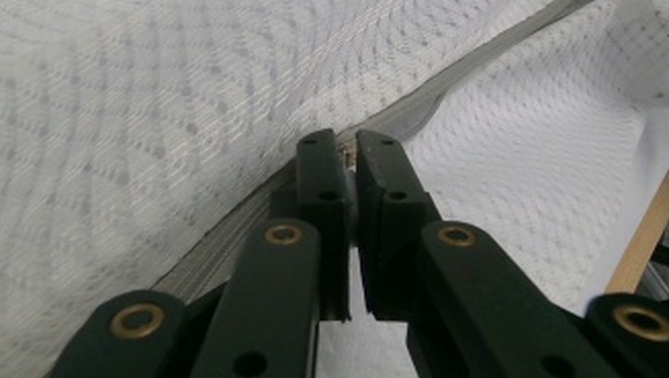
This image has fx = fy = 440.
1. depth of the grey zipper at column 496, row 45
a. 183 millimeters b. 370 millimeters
a
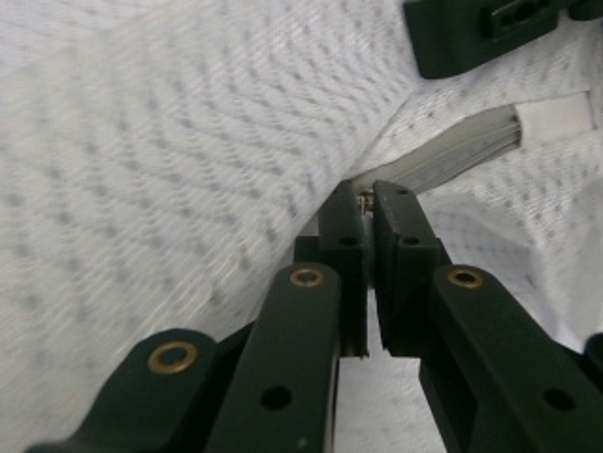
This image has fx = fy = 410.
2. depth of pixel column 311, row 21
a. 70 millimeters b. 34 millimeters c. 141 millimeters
c
